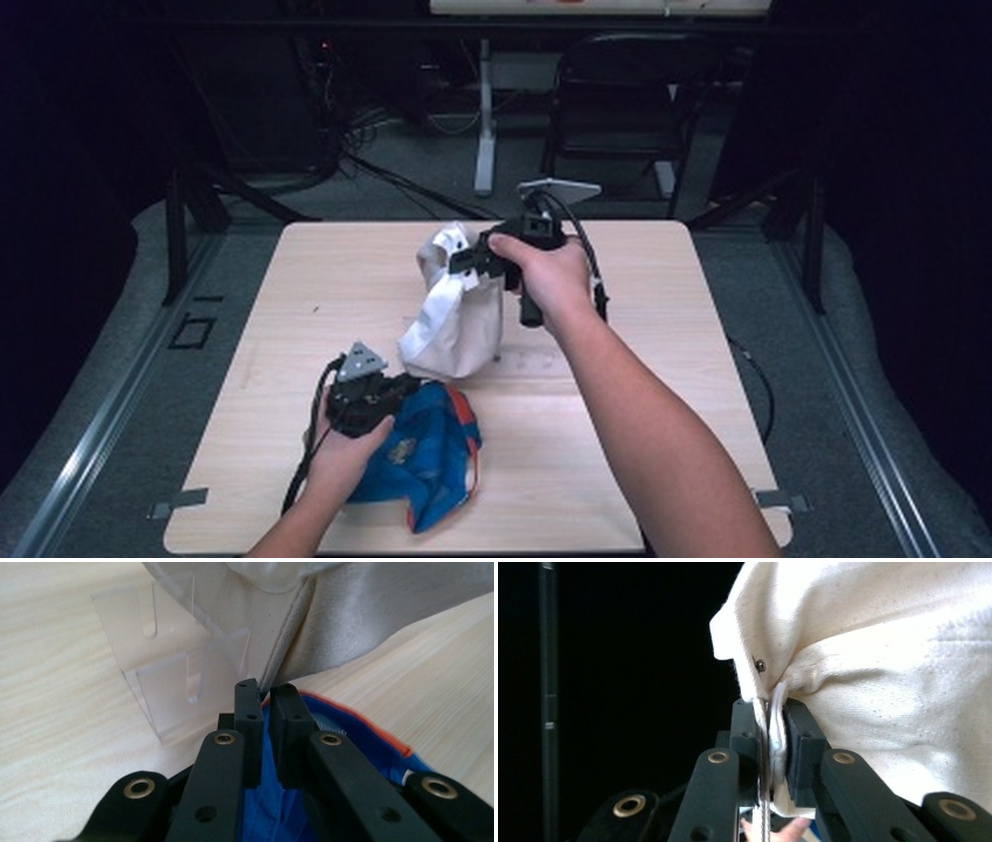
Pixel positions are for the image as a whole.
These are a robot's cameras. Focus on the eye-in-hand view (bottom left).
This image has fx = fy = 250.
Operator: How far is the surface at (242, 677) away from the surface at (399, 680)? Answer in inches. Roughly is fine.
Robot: approx 6 inches
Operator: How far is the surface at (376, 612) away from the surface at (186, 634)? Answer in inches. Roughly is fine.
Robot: approx 6 inches
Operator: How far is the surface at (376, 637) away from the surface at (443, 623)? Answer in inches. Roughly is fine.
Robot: approx 11 inches
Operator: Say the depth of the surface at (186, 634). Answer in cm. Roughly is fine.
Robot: Roughly 20 centimetres from the viewpoint.
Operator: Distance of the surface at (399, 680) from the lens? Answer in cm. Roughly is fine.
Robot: About 23 centimetres.
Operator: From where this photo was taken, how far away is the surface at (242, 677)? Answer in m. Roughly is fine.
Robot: About 0.17 metres from the camera.
